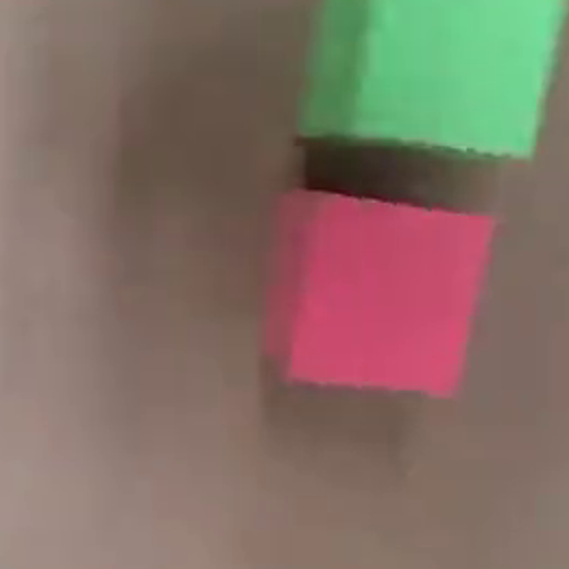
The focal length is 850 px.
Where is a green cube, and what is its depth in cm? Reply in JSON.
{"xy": [437, 29], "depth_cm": 25.6}
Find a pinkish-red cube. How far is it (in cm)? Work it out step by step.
Location: (378, 280)
Opposite edges: (361, 386), (389, 203)
Size in pixels = sqrt((389 - 361)^2 + (386 - 203)^2) = 185 px
Actual size ≈ 6.1 cm
Distance from the camera = focal length * actual size / size in pixels = 850 * 6.1 / 185 = 28.0 cm
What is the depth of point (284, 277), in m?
0.307
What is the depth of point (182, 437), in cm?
33.6
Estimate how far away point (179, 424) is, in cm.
33.4
